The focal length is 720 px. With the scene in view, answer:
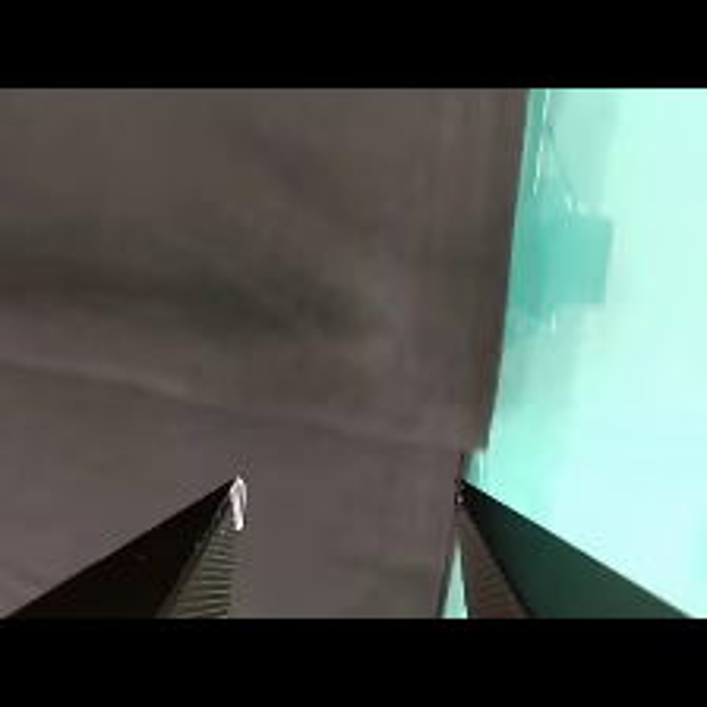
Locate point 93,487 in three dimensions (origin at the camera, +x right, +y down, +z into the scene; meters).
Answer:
(-0.083, 0.037, 0.282)

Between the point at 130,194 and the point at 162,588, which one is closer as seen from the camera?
the point at 162,588

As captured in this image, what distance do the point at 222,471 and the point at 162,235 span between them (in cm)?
8.8

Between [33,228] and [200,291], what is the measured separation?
0.194ft

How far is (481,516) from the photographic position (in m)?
0.14

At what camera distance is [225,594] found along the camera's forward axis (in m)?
0.15

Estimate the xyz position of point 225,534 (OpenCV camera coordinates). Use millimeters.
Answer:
(-17, 30, 151)

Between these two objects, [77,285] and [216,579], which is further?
[77,285]

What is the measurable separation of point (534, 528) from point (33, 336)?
0.19m

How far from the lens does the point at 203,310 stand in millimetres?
239

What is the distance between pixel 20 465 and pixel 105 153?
0.417 feet

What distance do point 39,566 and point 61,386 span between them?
8.8cm

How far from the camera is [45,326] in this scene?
0.832 feet

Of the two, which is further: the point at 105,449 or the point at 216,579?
the point at 105,449

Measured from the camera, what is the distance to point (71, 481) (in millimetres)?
282

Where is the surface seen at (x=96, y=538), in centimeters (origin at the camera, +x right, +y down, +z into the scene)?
(-8.5, 5.9, 29.3)

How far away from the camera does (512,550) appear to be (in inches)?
4.93

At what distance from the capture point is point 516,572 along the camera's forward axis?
121 mm

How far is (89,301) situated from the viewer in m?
0.25

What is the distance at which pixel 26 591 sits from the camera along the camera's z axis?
311 millimetres

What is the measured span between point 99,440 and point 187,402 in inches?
1.63
